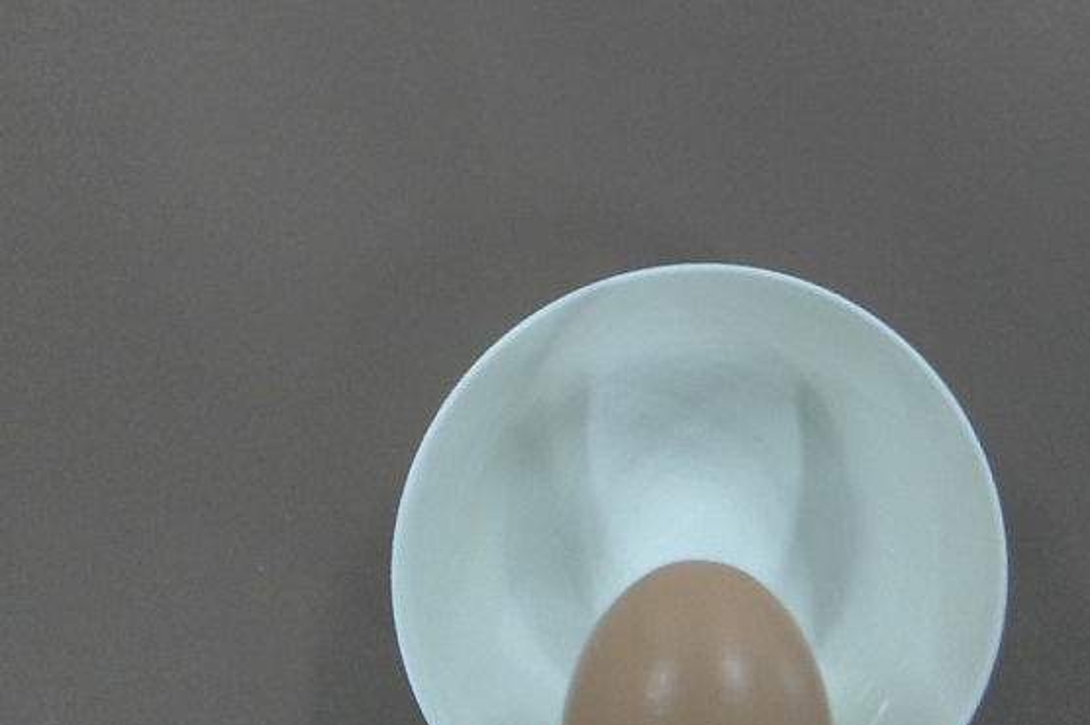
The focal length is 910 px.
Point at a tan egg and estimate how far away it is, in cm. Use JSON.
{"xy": [698, 684], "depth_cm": 14.3}
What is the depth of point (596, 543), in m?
0.218
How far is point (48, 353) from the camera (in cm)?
22.0
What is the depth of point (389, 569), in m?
0.220
